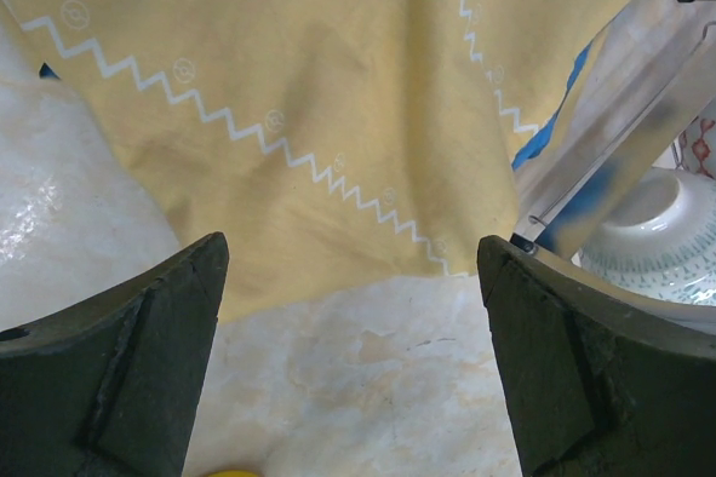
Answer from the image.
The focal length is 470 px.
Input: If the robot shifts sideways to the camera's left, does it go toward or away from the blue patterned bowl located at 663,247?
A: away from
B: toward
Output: A
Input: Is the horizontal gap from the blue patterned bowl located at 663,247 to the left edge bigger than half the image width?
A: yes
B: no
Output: A
